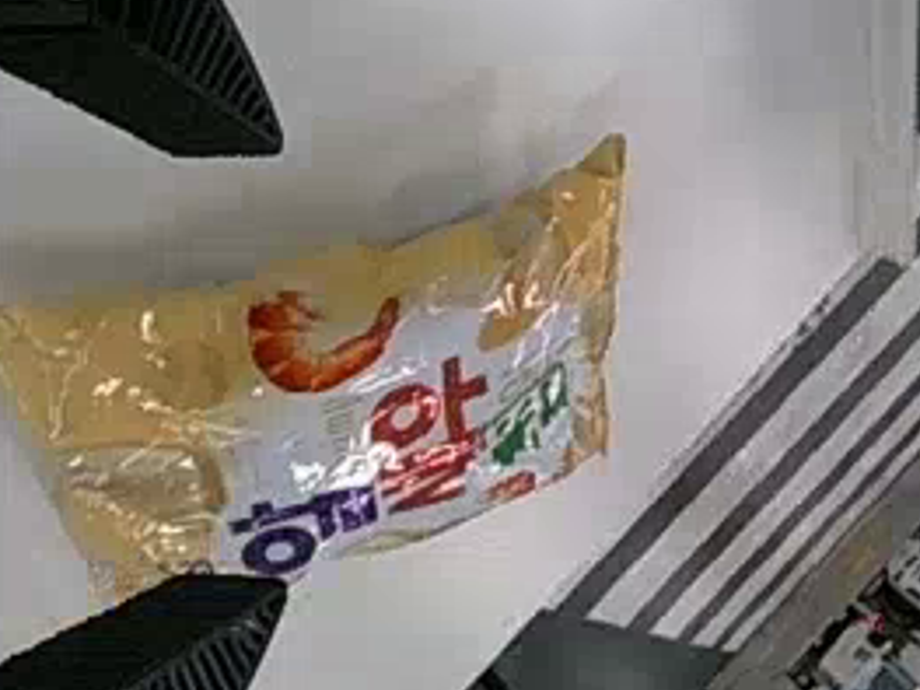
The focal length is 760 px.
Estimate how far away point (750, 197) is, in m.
0.493
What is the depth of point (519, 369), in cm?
31.0
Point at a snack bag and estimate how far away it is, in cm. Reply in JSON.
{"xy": [295, 415], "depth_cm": 25.4}
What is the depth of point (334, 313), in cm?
25.2
